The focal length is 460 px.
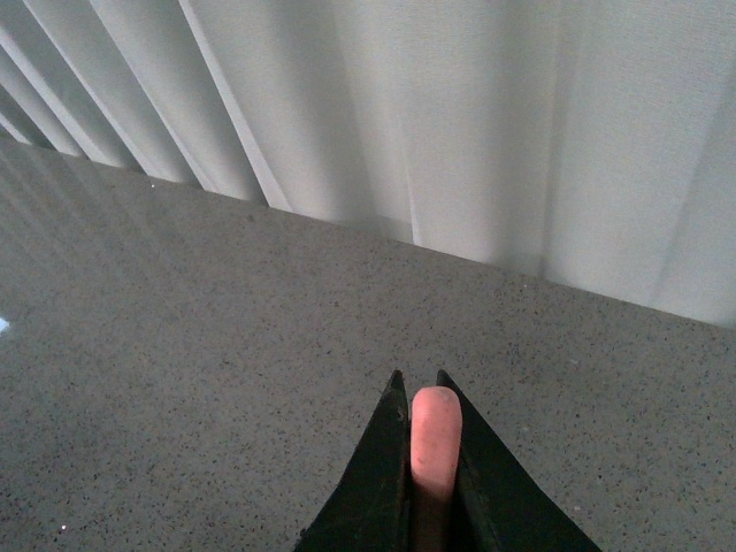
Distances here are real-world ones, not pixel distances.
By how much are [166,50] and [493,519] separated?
51.1cm

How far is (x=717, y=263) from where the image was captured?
316 mm

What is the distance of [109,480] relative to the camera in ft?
1.200

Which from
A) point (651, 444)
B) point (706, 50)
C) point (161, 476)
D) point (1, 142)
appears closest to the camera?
point (706, 50)

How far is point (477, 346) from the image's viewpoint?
1.251 feet

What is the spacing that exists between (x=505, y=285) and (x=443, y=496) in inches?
14.49

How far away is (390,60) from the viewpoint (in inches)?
13.03

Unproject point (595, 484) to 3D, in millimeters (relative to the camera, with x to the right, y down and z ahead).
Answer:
(146, 131, 293)

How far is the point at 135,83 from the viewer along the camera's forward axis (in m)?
0.531

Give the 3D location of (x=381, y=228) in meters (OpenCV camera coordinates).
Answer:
(0.014, -0.063, 0.534)

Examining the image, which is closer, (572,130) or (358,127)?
(572,130)

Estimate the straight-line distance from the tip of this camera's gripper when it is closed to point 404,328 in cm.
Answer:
31.2

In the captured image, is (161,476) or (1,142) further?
(1,142)

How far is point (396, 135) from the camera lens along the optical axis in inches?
15.27

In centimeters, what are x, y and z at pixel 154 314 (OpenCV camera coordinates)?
(-23.0, 3.5, 48.9)

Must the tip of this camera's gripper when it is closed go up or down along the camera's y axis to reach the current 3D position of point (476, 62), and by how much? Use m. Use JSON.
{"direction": "up", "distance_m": 0.171}

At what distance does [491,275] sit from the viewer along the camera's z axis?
0.431m

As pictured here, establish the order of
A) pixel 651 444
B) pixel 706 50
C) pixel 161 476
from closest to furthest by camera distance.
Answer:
pixel 706 50 < pixel 651 444 < pixel 161 476

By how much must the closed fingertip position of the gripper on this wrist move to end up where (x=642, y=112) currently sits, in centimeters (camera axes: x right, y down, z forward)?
(15.3, -12.3, 16.7)

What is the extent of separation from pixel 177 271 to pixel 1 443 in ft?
0.742

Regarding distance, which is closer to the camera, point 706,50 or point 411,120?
point 706,50

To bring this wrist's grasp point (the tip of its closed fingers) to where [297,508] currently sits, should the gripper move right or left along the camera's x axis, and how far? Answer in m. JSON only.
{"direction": "left", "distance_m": 0.058}

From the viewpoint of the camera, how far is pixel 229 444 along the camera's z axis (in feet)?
1.200

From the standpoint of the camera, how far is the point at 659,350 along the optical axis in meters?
0.345

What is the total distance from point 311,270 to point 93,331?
0.803 ft

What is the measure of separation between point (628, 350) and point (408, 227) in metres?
0.236

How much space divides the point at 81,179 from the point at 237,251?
15.72 inches
